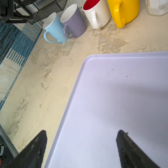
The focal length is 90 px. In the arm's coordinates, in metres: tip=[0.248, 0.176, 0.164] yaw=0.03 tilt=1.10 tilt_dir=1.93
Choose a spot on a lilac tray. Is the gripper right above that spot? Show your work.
Lilac tray: at (138, 94)
Spot straight below the gripper: (117, 139)
Offset right in the image ~ 0.063 m
Offset up in the image ~ 0.081 m
Image right, in the arm's axes = (cos(yaw), sin(yaw)) = (cos(0.03), sin(0.03)) = (1.000, 0.030)
Image up, in the arm's axes = (-sin(yaw), cos(yaw)) = (-0.030, 1.000)
Move = offset right * image right + offset up * image up = 0.063 * (1.000, 0.030) + 0.081 * (-0.030, 1.000) = (0.061, 0.083) m
Target = tip + move = (0.248, 0.176) + (0.061, 0.083) = (0.309, 0.259) m
Distance to move = sqrt(0.061**2 + 0.083**2) = 0.103 m
Lined up (within 0.02 m)? 0.103 >= 0.02, so no
